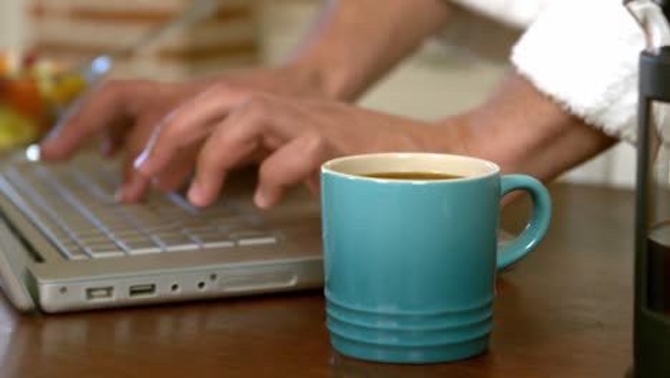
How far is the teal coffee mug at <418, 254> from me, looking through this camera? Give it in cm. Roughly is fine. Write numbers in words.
Eighty-four centimetres
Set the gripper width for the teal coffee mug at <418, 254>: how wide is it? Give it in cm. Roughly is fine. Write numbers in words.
Nine centimetres
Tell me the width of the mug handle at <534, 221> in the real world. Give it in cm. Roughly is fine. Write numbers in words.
Three centimetres
